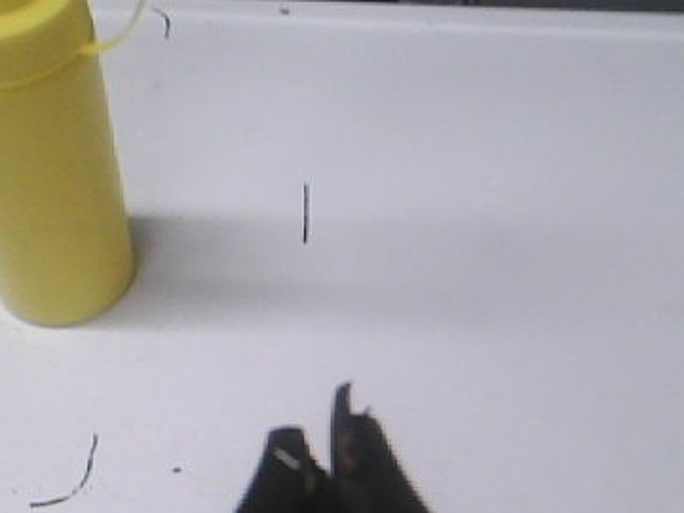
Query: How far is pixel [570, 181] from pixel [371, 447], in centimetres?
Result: ~39 centimetres
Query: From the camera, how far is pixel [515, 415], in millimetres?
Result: ~395 millimetres
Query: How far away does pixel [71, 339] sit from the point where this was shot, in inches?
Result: ~16 inches
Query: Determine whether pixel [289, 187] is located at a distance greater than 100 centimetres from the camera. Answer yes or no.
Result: No
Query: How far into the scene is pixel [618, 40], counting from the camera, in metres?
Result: ~0.55 metres
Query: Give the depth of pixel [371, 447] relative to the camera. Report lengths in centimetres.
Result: ~10 centimetres
